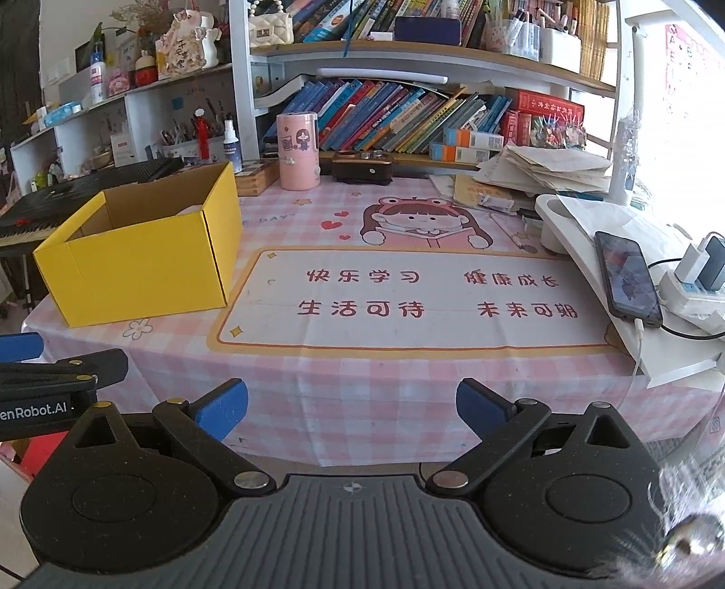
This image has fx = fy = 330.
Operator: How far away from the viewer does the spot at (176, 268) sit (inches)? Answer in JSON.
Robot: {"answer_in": 12.6}
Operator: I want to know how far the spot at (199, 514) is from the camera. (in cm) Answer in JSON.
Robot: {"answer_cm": 4.4}
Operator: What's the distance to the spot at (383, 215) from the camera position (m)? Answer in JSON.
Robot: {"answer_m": 0.555}
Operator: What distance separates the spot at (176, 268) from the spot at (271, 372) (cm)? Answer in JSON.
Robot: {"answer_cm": 14.9}
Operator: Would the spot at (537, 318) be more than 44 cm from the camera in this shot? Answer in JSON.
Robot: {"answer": false}
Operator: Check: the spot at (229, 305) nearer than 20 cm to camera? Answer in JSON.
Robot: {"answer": false}
